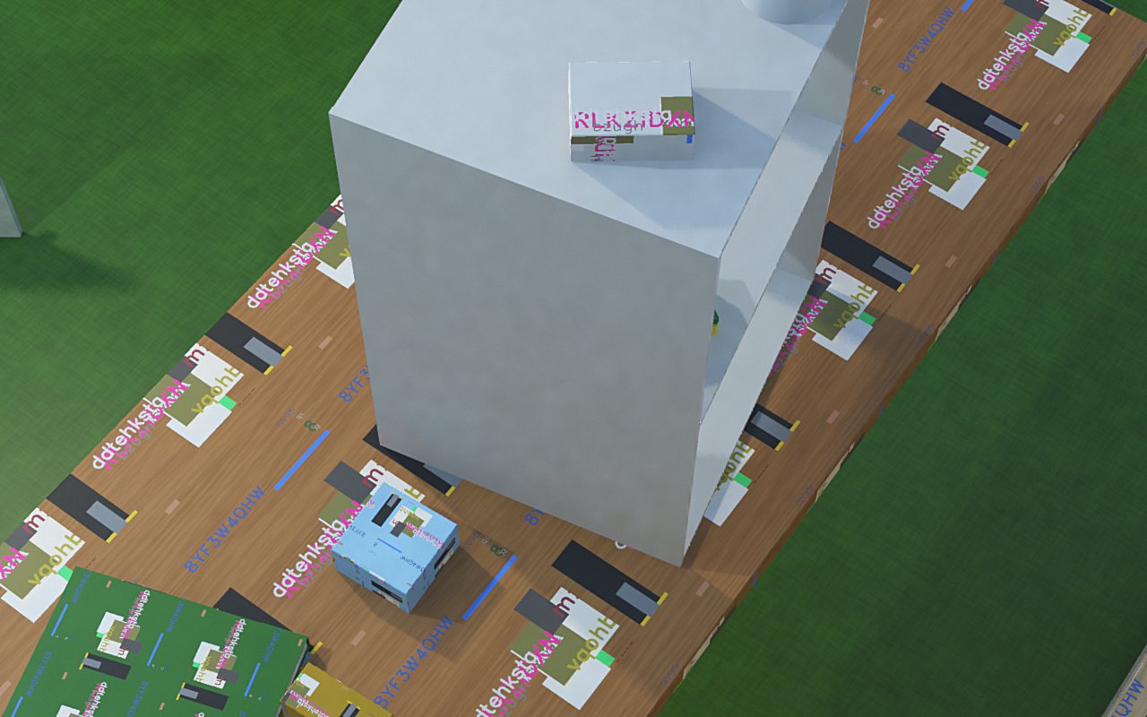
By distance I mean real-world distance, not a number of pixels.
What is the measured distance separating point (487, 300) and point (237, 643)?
0.429 metres

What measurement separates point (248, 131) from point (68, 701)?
5.227 ft

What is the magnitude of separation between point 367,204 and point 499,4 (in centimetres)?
18.9

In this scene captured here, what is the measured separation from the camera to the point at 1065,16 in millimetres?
2246

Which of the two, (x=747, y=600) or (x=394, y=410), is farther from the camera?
(x=747, y=600)

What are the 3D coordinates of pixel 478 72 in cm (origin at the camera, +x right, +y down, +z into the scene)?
(-7.2, -21.8, 153.4)

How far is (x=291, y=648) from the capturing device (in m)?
1.825

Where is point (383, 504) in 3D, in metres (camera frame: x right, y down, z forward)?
(-0.177, 0.136, 1.875)

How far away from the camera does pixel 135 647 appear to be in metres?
1.824

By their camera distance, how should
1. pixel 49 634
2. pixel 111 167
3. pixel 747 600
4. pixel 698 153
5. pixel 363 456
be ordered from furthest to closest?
pixel 111 167, pixel 747 600, pixel 363 456, pixel 49 634, pixel 698 153

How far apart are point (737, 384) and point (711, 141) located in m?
0.525

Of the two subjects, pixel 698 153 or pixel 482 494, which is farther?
pixel 482 494

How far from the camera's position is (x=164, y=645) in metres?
1.826

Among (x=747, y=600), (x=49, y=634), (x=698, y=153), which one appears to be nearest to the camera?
(x=698, y=153)

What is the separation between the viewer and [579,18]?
1563 millimetres

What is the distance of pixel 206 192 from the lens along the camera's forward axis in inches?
125.08

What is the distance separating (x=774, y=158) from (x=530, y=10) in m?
0.340

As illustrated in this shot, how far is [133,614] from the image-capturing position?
184.1 cm

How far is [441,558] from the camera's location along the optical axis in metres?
1.871

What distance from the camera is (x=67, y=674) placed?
71.28 inches

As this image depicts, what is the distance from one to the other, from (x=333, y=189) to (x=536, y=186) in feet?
5.725

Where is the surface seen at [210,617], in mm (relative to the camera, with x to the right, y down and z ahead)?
(-333, 237, 1840)
